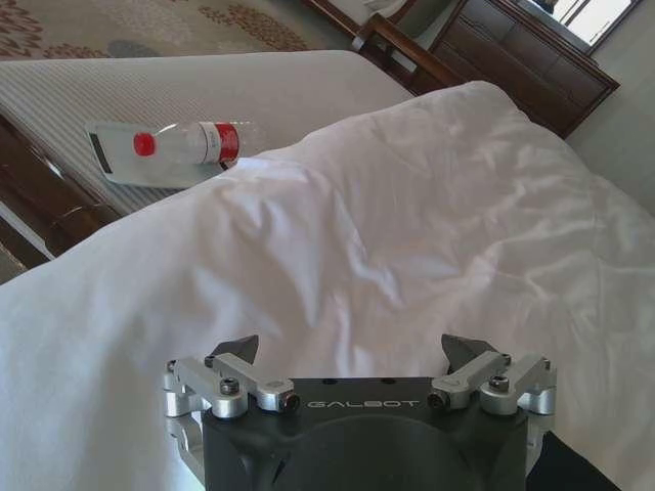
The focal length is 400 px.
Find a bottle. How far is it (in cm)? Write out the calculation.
Pixel: (194, 143)
Edges: (199, 122), (199, 164)
Size in pixels = 164 - 122 = 42 px
True size ≈ 6.2 cm
Depth = focal length · true size / size in pixels = 400 · 6.2 / 42 = 59.0 cm
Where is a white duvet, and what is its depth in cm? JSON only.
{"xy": [426, 217], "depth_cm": 52.9}
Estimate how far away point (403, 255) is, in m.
0.45
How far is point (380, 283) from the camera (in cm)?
39.9
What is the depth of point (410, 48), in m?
1.60
